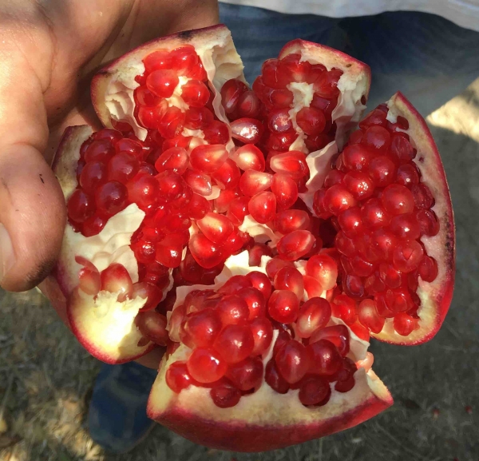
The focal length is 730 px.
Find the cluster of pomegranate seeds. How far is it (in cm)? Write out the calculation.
Location: (379, 224)
Edges: (374, 109), (381, 328)
Size in the image = √((381 - 374)² + (328 - 109)²) = 219 px
True size ≈ 6.3 cm
Distance from the camera = focal length × true size / size in the image = 730 × 6.3 / 219 = 21.0 cm
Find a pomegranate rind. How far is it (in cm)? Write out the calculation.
Location: (433, 245)
Edges: (402, 94), (431, 336)
Size in the image = √((431 - 402)² + (336 - 94)²) = 244 px
True size ≈ 7.2 cm
Distance from the camera = focal length × true size / size in the image = 730 × 7.2 / 244 = 21.5 cm
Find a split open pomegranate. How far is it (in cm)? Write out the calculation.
Location: (251, 236)
Edges: (136, 51), (366, 419)
Size in the image = √((366 - 136)² + (419 - 51)²) = 434 px
True size ≈ 12.7 cm
Distance from the camera = focal length × true size / size in the image = 730 × 12.7 / 434 = 21.4 cm
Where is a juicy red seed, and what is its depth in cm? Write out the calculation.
Location: (292, 361)
Edges: (291, 339), (292, 383)
Size in the image = √((292 - 291)² + (383 - 339)²) = 44 px
True size ≈ 1.2 cm
Distance from the camera = focal length × true size / size in the image = 730 × 1.2 / 44 = 19.9 cm
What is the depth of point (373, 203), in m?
0.208
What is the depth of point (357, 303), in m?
0.219
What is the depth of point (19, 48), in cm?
20.8
